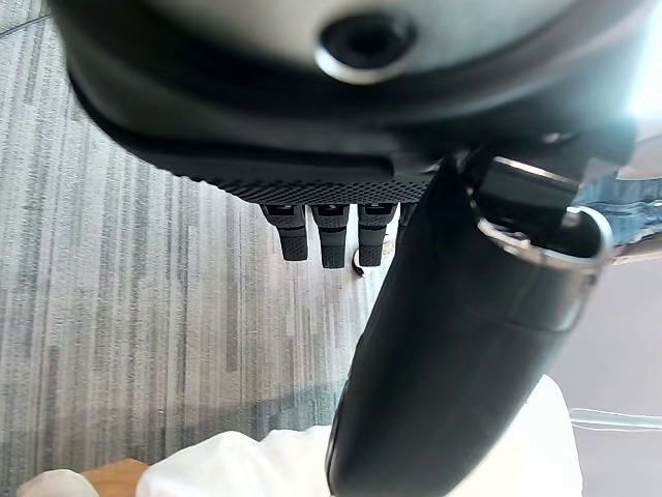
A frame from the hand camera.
| which nearer pixel [462, 396] vs pixel [54, 458] | pixel [462, 396] |
| pixel [212, 318] depth from viewpoint (m) | 0.746 |
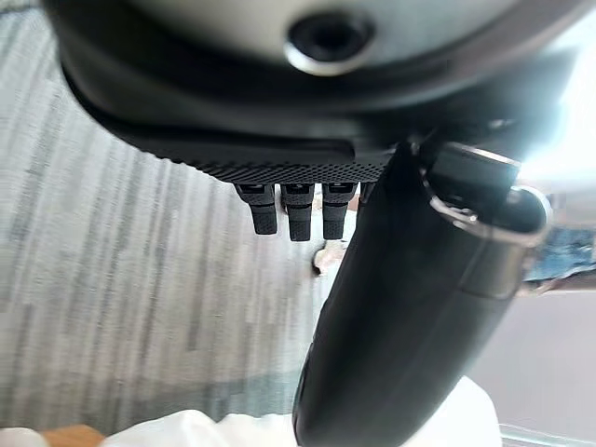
| which nearer pixel [57, 191] vs pixel [361, 148] | pixel [361, 148] |
| pixel [365, 176] depth from viewpoint (m) | 0.086 |
